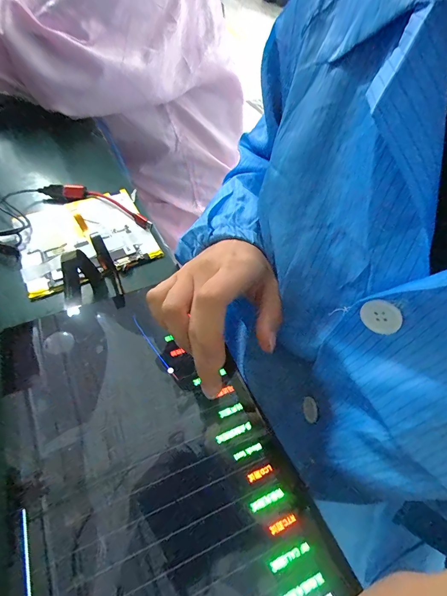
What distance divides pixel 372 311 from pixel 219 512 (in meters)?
0.14

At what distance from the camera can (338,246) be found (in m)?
0.18

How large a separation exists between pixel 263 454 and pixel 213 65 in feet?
2.11

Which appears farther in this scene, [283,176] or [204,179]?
[204,179]

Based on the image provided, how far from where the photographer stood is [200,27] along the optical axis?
0.54 m

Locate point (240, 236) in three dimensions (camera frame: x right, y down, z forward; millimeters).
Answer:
(13, -47, 247)

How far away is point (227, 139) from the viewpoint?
0.73 metres

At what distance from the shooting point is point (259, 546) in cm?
17.1

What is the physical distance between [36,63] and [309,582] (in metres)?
0.62

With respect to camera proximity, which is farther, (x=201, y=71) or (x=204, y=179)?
(x=204, y=179)

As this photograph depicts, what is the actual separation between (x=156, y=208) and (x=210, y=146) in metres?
0.18

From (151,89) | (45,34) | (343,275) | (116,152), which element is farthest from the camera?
(116,152)

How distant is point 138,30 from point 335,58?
45.2 centimetres

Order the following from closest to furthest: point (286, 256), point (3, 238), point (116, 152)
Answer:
1. point (286, 256)
2. point (3, 238)
3. point (116, 152)

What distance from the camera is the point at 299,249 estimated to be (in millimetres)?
203

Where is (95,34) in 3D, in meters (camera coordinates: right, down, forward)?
(-0.188, -0.386, 0.472)

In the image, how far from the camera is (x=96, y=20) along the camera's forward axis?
0.46 meters

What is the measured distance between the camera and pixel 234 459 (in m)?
0.20

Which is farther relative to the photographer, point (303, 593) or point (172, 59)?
point (172, 59)

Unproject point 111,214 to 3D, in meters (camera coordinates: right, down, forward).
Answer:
(-0.126, -0.094, 0.364)

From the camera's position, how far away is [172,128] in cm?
63.2

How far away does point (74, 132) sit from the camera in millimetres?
519

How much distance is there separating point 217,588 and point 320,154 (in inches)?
9.21
